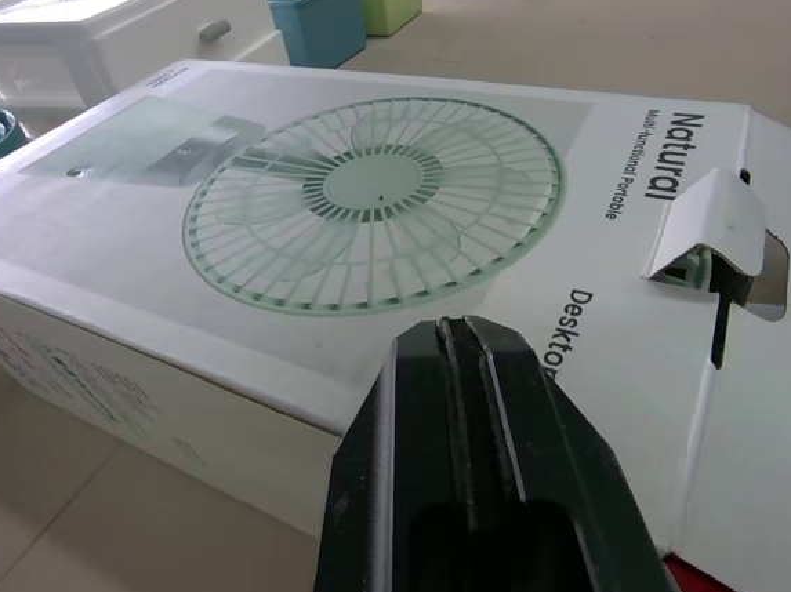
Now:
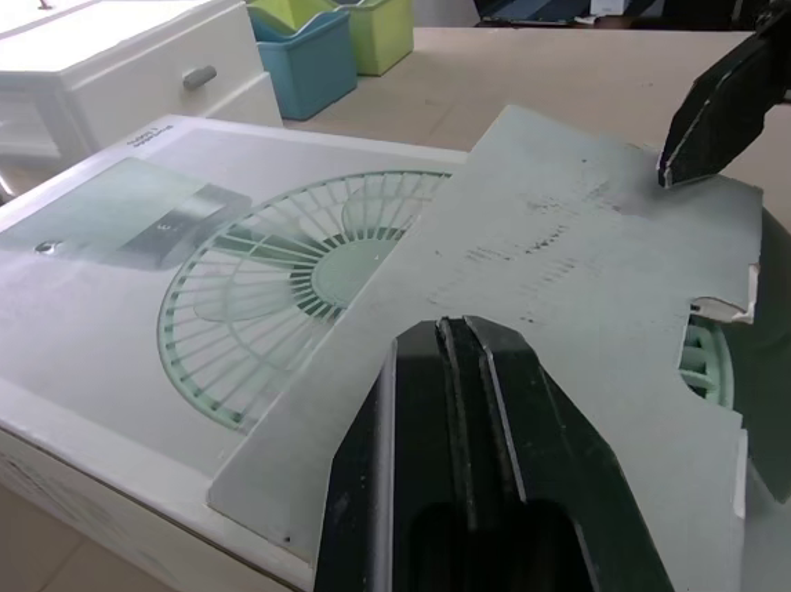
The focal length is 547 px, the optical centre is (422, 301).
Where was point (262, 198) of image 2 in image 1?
[276, 125]
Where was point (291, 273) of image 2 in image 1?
[304, 184]
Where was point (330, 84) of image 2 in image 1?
[340, 43]
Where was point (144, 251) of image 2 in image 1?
[166, 172]
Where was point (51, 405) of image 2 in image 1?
[90, 293]
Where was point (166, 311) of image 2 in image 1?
[189, 218]
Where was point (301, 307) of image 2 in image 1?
[313, 210]
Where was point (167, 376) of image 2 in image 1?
[193, 267]
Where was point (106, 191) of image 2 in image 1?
[130, 124]
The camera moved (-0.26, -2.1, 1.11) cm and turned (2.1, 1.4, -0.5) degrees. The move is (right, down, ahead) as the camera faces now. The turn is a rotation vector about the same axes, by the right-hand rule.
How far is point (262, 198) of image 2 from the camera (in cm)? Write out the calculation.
Match in image 1: (276, 125)
Lens distortion: small
Without the rotation = (276, 125) rotated by (-2.1, -1.4, 0.5) degrees = (265, 144)
Parallax in y = 144 - 198 = -54 px
Pixels from centre = 144 - 301 = -157 px
Depth = (focal length * move down - pixels from centre * move ahead) / parallax = (547 * (-2.1) - (-157) * 1.11) / (-54) = (-1148.7 - (-174.27)) / (-54) = -974.43 / (-54) = 18.0 cm
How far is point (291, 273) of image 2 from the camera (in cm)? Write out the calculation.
Match in image 1: (304, 184)
Lens distortion: small
Without the rotation = (304, 184) rotated by (-2.1, -1.4, 0.5) degrees = (292, 203)
Parallax in y = 203 - 273 = -70 px
Pixels from centre = 203 - 301 = -98 px
Depth = (focal length * move down - pixels from centre * move ahead) / parallax = (547 * (-2.1) - (-98) * 1.11) / (-70) = (-1148.7 - (-108.78)) / (-70) = -1039.92 / (-70) = 14.9 cm
